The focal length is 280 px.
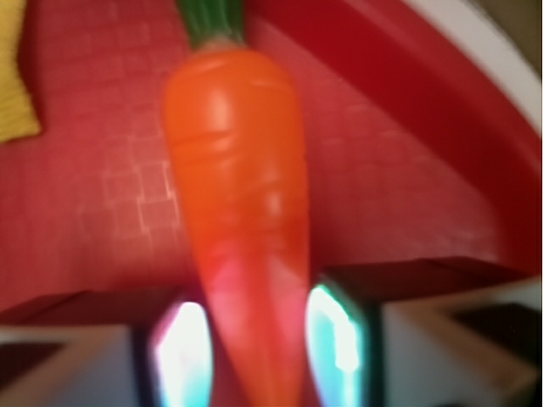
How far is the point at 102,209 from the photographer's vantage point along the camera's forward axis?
8.5 cm

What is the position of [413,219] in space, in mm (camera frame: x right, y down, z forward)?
(52, 4, 92)

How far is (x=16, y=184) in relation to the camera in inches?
3.23

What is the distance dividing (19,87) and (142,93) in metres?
0.036

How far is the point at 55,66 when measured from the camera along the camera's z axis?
82 mm

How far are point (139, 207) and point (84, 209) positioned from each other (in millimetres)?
17

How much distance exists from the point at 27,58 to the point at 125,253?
7.1 centimetres

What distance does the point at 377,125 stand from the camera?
3.58 inches

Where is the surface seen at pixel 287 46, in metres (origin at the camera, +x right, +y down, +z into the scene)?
(0.009, -0.052, 0.088)

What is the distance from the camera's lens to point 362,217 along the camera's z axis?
9.1 centimetres

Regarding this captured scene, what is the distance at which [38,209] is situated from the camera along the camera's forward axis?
0.083 metres

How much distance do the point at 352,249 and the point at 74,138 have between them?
9.5 cm

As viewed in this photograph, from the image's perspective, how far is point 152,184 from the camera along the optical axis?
3.38 inches

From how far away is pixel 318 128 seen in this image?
0.293 feet

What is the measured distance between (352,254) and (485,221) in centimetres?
5.1

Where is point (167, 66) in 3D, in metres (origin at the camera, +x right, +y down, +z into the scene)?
(-0.028, -0.044, 0.085)

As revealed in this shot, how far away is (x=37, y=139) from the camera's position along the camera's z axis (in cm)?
8.2
